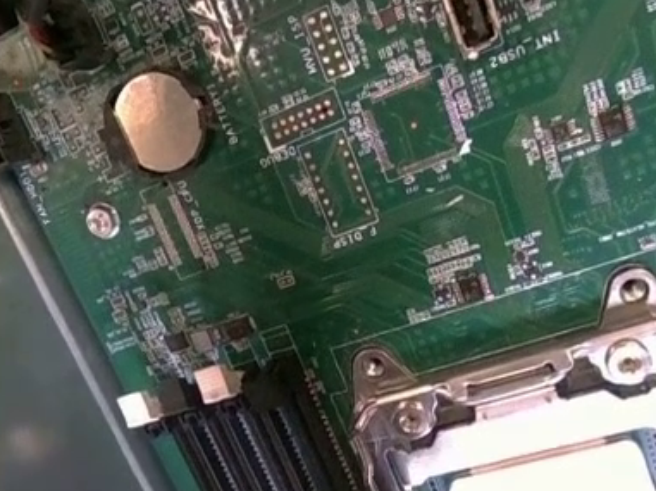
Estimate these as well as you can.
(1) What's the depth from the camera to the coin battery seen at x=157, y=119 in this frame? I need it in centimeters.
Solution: 13.9 centimeters
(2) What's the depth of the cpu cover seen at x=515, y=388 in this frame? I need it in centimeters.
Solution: 14.0 centimeters
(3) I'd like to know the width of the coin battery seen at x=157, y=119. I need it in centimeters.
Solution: 1.9 centimeters
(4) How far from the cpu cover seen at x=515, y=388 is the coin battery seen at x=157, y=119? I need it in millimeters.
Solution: 92 millimeters
